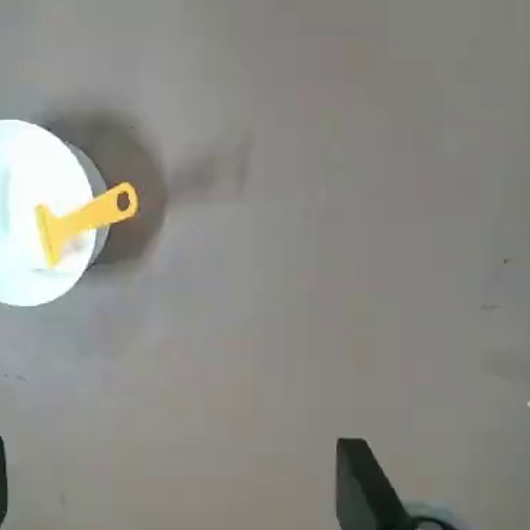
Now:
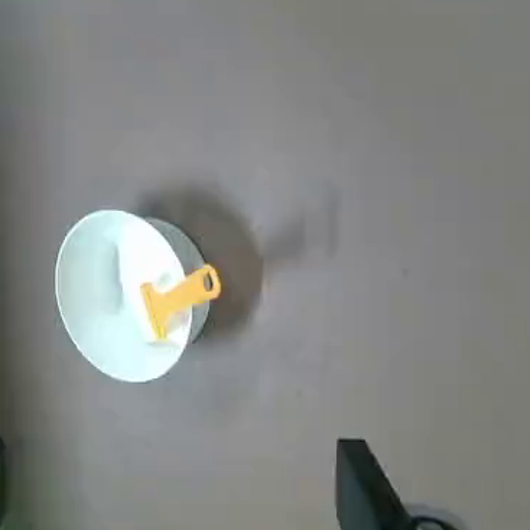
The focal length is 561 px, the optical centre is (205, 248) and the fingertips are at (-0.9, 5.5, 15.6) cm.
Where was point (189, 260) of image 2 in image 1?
[94, 183]
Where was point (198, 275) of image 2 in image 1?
[112, 193]
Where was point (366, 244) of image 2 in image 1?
[272, 186]
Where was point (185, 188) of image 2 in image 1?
[95, 109]
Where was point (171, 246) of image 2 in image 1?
[79, 163]
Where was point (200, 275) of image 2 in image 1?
[114, 194]
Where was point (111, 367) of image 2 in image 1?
out of view
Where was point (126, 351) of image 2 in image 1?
[10, 275]
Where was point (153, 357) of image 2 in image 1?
[41, 283]
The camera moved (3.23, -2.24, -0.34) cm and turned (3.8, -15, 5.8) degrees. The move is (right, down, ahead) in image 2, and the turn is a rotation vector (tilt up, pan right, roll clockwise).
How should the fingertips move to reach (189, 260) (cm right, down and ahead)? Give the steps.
In image 1: (94, 183)
Lens distortion: small
Without the rotation = (94, 183) rotated by (-3.8, 15, -5.8) degrees = (238, 225)
Parallax in x = 238 - 189 = 49 px
Pixels from centre = 238 - 205 = 33 px
Depth = (focal length · move right - pixels from centre · move ahead) / parallax = (561 · 3.23 - 33 · (-0.34)) / 49 = (1812.03 - (-11.22)) / 49 = 1823.25 / 49 = 37.2 cm
Right of the camera = (x - centre x) · depth / focal length = (189 - 205) · 37.2 / 561 = -1.1 cm
Down from the camera = (y - centre y) · depth / focal length = (260 - 248) · 37.2 / 561 = 0.8 cm
From the fingertips = (right, down, depth) - fingertips = (-1.1, 0.8, 37.2) - (-0.9, 5.5, 15.6) = (-0.2, -4.7, 21.6) cm
Would closing now pinch that exact spot? no
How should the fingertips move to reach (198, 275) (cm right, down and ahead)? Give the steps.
In image 1: (112, 193)
Lens distortion: small
Without the rotation = (112, 193) rotated by (-3.8, 15, -5.8) degrees = (257, 233)
Parallax in x = 257 - 198 = 59 px
Pixels from centre = 257 - 205 = 52 px
Depth = (focal length · move right - pixels from centre · move ahead) / parallax = (561 · 3.23 - 52 · (-0.34)) / 59 = (1812.03 - (-17.68)) / 59 = 1829.71 / 59 = 31.0 cm
Right of the camera = (x - centre x) · depth / focal length = (198 - 205) · 31.0 / 561 = -0.4 cm
Down from the camera = (y - centre y) · depth / focal length = (275 - 248) · 31.0 / 561 = 1.5 cm
From the fingertips = (right, down, depth) - fingertips = (-0.4, 1.5, 31.0) - (-0.9, 5.5, 15.6) = (0.5, -4.0, 15.4) cm
Would closing now pinch that exact spot? no
